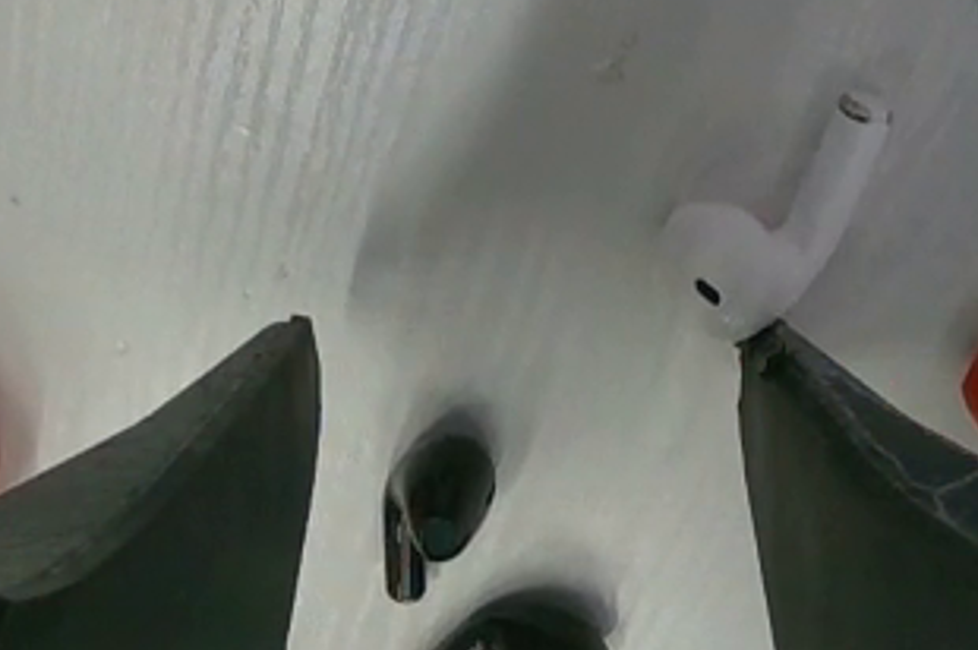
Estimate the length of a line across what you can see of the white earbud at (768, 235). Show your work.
Actual span ≈ 2.6 cm
Endpoints: (692, 288), (872, 165)
Span in pixels = √((872 − 692)² + (288 − 165)²) = 218 px
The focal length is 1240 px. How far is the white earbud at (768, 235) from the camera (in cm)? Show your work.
Distance from the camera = focal length × actual span / span in pixels = 1240 × 2.6 / 218 = 14.8 cm
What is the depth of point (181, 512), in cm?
9.1
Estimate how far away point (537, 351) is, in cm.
15.9
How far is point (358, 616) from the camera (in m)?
0.19
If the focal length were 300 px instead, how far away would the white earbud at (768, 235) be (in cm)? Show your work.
Distance from the camera = focal length × actual span / span in pixels = 300 × 2.6 / 218 = 3.6 cm
